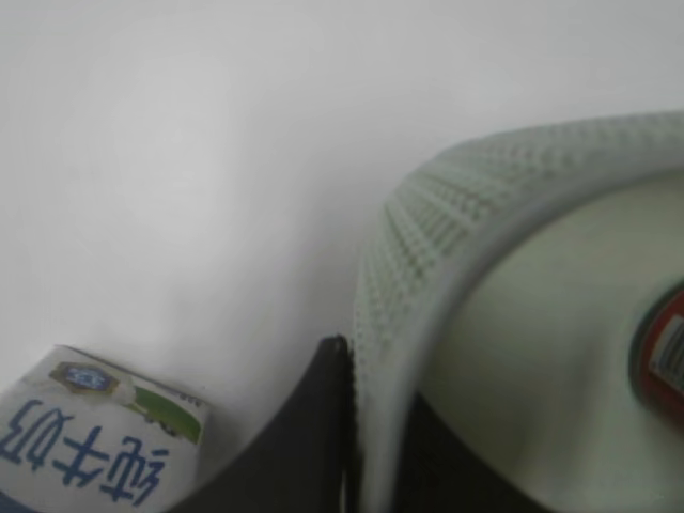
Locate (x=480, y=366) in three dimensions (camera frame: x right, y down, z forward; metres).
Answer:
(0.044, 0.040, 0.170)

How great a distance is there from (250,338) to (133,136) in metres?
0.09

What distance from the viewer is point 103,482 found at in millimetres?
146

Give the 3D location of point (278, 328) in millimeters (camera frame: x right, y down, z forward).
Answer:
(-26, 34, 204)

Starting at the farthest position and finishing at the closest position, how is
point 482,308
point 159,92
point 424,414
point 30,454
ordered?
point 159,92 → point 482,308 → point 30,454 → point 424,414

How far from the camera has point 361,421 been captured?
9.5 cm

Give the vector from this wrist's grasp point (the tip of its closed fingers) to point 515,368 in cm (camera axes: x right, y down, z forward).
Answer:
(5.3, 0.9, 5.1)

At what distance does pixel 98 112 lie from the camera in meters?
0.19

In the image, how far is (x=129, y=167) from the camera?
19.2 centimetres

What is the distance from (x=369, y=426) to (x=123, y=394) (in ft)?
0.40

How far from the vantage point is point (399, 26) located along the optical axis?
20.0cm

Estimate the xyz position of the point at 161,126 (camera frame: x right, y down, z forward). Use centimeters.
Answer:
(-6.7, -4.2, 19.3)

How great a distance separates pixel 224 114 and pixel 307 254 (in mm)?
61

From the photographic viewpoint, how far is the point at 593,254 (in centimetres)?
16.5

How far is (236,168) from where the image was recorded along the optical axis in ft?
0.65

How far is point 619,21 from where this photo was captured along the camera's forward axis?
0.21m

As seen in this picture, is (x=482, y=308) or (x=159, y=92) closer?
(x=482, y=308)

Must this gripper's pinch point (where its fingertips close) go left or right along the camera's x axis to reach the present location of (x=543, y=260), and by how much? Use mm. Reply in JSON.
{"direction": "right", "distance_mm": 60}

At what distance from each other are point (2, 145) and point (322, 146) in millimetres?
113

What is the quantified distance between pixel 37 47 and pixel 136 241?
0.244 ft

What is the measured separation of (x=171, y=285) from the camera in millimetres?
198

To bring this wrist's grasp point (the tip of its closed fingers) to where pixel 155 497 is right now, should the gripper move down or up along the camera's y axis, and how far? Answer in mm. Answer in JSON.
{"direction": "down", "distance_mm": 39}

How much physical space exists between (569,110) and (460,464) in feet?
0.59

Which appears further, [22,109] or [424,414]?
[22,109]

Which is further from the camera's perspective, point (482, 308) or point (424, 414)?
point (482, 308)

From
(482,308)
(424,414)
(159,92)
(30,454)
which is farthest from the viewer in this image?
(159,92)

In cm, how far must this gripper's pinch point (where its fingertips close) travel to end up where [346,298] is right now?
8.6
